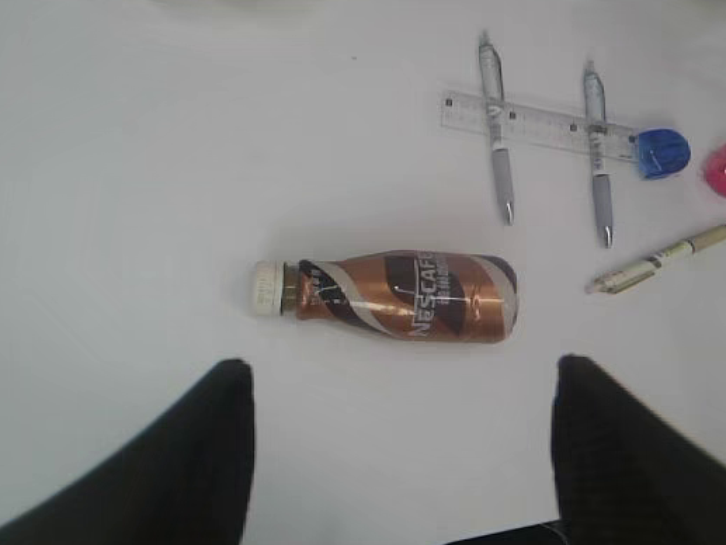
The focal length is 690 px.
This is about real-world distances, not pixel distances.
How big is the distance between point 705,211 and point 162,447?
0.54 m

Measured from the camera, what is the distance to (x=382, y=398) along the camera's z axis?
45.6cm

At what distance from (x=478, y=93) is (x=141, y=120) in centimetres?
23.8

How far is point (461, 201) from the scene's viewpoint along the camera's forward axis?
19.23 inches

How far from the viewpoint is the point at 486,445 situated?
466 millimetres

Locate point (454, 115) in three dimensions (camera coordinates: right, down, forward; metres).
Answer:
(0.067, -0.114, 0.496)

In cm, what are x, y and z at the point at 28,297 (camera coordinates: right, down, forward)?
(-19.6, 1.4, 42.0)

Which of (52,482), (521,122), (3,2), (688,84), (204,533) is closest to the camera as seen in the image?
(204,533)

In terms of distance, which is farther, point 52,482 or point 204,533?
point 52,482

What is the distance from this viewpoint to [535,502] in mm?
468

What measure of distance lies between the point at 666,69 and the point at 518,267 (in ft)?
0.71

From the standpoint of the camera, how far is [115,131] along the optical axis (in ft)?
1.46

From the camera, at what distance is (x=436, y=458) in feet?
1.50

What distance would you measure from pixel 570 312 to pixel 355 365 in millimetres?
162

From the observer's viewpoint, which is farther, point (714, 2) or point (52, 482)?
point (714, 2)

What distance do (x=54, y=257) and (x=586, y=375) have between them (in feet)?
1.27

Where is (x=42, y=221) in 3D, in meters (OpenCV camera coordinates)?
(-0.193, -0.032, 0.428)

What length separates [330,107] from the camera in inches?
18.83

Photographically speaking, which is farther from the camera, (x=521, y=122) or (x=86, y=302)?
(x=521, y=122)

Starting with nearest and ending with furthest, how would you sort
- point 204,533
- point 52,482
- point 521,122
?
1. point 204,533
2. point 52,482
3. point 521,122

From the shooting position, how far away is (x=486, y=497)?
46.2 cm

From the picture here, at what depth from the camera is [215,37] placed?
1.536ft

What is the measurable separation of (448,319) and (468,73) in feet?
0.65
